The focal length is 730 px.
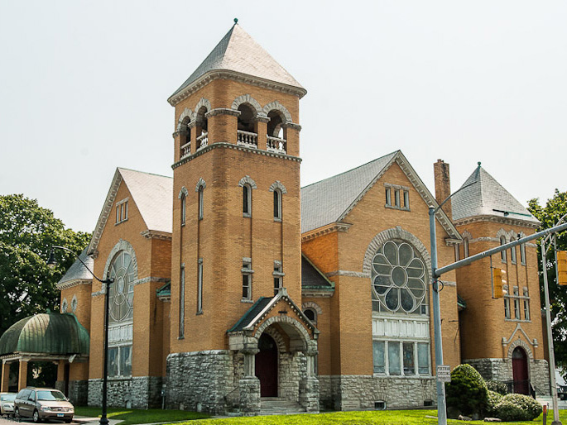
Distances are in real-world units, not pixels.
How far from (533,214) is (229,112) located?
30.3 m

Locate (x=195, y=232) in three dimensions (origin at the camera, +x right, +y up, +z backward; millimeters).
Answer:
(-4511, -1042, -37249)

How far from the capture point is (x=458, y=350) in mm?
43986

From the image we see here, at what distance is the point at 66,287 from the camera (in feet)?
171

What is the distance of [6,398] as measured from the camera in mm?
39638

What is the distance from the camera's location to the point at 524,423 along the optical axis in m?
30.0

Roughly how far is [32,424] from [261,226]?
1415 cm

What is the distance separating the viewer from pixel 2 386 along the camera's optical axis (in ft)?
155

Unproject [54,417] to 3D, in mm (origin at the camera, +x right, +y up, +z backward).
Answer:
(-10522, -9439, -33204)

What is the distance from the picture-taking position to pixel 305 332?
35.4 meters

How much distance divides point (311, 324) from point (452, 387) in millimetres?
7329

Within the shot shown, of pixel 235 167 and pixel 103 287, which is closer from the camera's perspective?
pixel 235 167

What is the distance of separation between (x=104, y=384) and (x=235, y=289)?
7.80 meters

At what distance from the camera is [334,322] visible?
39.6 metres

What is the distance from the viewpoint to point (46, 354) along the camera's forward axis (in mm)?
46233

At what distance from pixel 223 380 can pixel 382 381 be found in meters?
10.6

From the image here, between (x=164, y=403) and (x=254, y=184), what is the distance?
493 inches

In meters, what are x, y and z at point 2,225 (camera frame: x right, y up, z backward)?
(-22.82, -1.04, -58.80)

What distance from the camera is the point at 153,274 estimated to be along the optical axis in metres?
41.8

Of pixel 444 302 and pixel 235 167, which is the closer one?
pixel 235 167
